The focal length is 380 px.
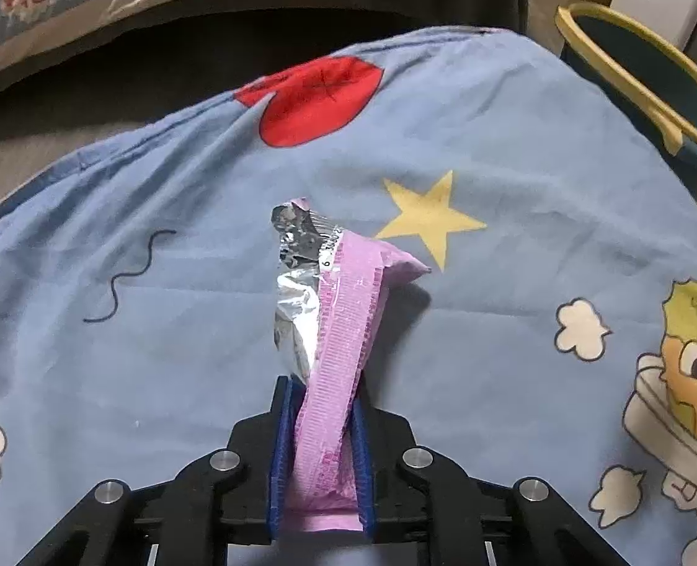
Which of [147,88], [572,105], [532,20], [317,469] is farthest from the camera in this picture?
[532,20]

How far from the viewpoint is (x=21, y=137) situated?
556 millimetres

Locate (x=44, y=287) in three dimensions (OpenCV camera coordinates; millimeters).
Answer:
(-154, 1, 149)

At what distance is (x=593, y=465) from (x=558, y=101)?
0.23 metres

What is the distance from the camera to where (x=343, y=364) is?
4.16 inches

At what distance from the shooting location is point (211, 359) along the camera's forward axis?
14.4 centimetres

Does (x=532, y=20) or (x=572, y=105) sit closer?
(x=572, y=105)

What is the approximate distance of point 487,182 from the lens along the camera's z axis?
184 mm

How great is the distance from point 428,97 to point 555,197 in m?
0.10

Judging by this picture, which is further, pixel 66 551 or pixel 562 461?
pixel 562 461

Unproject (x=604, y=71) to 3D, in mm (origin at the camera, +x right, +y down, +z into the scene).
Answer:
(206, -167, 217)

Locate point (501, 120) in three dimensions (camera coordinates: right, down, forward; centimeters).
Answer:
(9.5, -9.9, 20.6)

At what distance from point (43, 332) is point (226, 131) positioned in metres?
0.14

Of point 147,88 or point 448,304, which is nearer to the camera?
point 448,304

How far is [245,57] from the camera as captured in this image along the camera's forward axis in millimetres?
615

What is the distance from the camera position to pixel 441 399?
140mm

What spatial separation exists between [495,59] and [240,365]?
263 mm

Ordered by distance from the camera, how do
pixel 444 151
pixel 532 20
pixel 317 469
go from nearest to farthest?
pixel 317 469 < pixel 444 151 < pixel 532 20

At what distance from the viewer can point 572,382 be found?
0.463 feet

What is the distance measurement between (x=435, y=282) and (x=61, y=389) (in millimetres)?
174

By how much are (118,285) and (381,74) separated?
19.2cm

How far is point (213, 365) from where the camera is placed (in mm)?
143

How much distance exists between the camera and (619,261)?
16.6 cm
